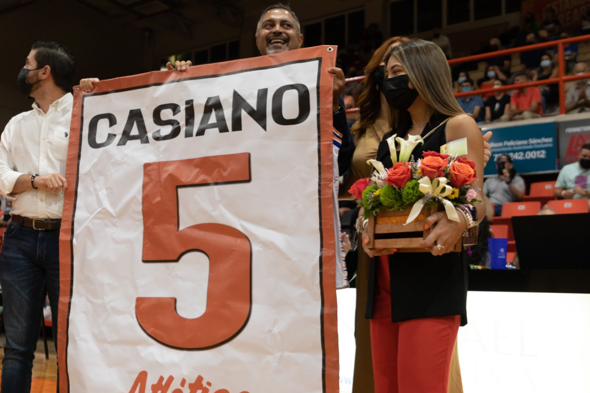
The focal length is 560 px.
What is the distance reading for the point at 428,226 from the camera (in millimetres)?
1408

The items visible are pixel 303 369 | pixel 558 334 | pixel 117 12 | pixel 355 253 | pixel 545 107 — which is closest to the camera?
pixel 303 369

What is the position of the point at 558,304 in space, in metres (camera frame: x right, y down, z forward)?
(1.18, 0.48, 2.49)

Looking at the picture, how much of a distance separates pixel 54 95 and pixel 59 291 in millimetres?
815

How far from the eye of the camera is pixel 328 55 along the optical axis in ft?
5.87

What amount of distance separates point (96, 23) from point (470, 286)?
13729mm

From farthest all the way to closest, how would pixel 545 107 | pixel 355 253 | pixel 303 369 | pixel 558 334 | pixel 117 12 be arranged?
pixel 117 12
pixel 545 107
pixel 558 334
pixel 355 253
pixel 303 369

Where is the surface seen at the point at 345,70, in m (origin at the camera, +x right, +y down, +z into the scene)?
(1.05, -2.62, 11.71)

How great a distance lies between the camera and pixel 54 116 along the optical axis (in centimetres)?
224

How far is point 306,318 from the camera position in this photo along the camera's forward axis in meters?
1.65

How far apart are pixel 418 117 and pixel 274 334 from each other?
790mm

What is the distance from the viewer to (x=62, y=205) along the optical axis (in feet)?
7.07

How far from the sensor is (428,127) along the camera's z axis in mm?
1639

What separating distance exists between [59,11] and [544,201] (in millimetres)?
11923

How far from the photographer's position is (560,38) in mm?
8888

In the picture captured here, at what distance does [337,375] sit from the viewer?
5.22 feet

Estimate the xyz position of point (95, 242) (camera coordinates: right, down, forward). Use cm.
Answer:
(-72, 17, 203)

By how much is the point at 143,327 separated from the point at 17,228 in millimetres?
666

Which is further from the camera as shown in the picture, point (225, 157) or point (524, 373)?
point (524, 373)

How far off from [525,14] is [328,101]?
9.83 meters

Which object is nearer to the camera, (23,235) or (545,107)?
(23,235)

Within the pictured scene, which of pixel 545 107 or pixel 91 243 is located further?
pixel 545 107

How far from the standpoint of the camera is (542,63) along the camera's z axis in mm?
7703
